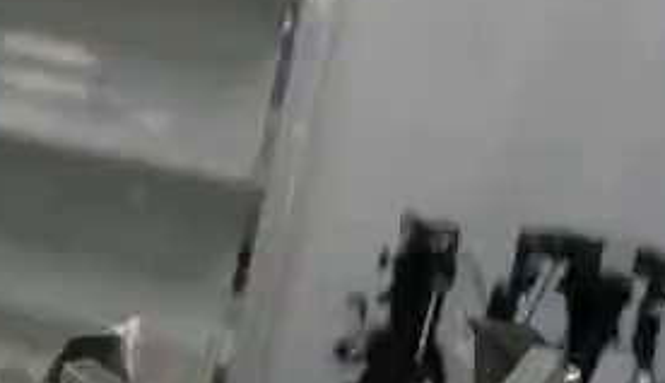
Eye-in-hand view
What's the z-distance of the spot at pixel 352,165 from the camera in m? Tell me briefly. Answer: About 1.60 m from the camera.
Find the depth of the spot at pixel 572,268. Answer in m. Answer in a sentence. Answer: I'd estimate 1.26 m.
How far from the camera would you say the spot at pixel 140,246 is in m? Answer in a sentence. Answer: Its depth is about 1.42 m.
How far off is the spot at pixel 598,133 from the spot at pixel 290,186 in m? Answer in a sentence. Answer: It's about 0.63 m.
